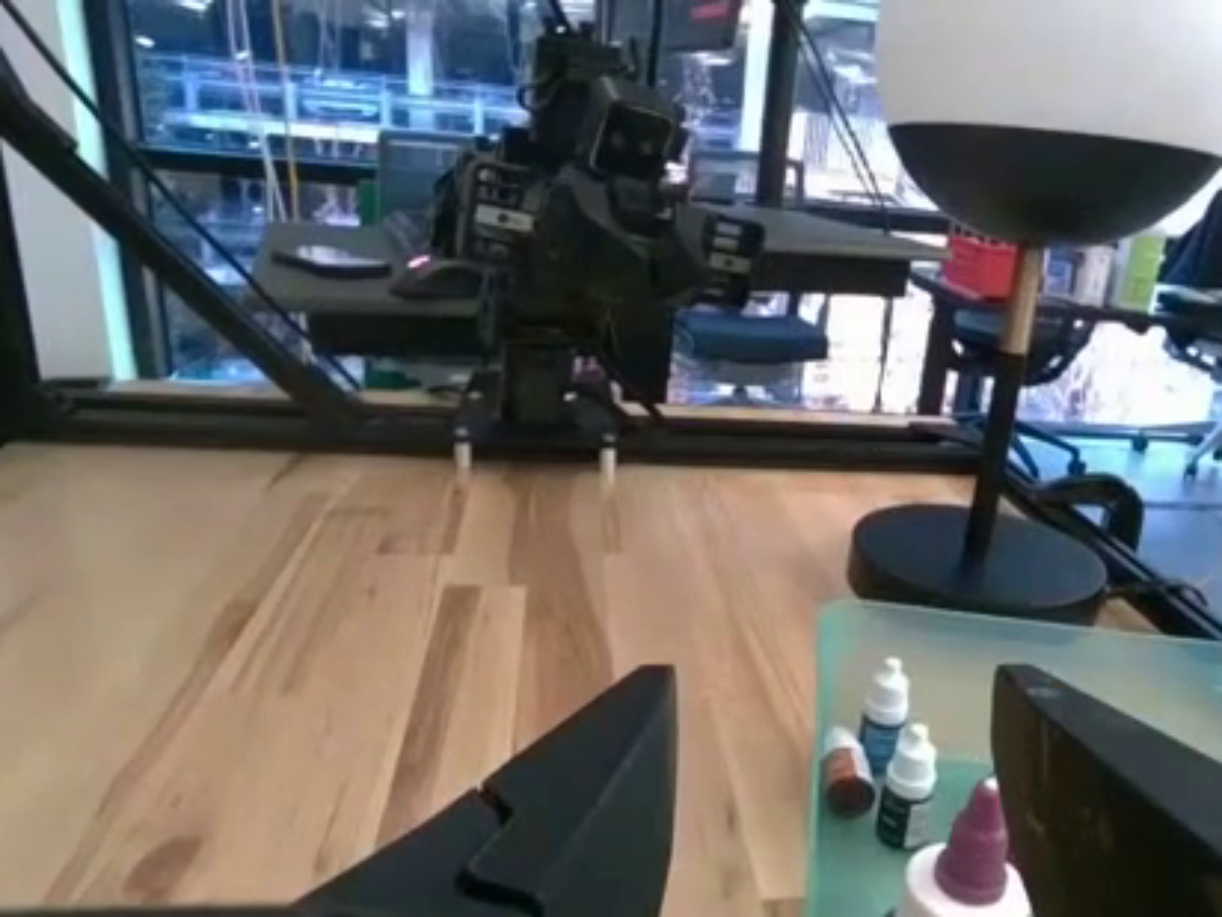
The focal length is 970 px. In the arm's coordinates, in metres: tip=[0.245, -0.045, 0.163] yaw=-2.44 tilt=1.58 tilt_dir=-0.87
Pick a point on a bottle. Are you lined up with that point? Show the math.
Bottle: at (912, 767)
Going straight down, the gripper lands: below the picture
Offset right in the picture ≈ 0.058 m
Offset up in the picture ≈ 0.208 m
Picture right, in the arm's axes = (cos(yaw), sin(yaw)) = (cos(-2.44), sin(-2.44)) = (-0.764, -0.645)
Picture up, in the arm's axes = (-sin(yaw), cos(yaw)) = (0.645, -0.764)
Move = offset right × picture right + offset up × picture up = 0.058 × (-0.764, -0.645) + 0.208 × (0.645, -0.764) = (0.090, -0.196) m
New position = tip + move = (0.245, -0.045) + (0.090, -0.196) = (0.335, -0.241) m
Length of the move = √(0.090² + (-0.196)²) = 0.216 m
Lined up (within 0.02 m)? 0.216 ≥ 0.02, so no
